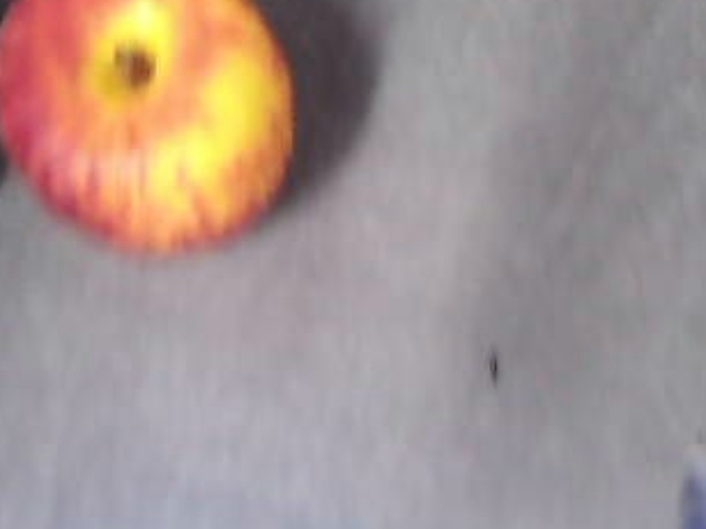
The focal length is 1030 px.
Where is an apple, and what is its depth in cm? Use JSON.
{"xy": [143, 106], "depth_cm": 23.7}
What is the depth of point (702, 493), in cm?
12.7
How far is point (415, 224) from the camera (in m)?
0.286
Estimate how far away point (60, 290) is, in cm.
29.8
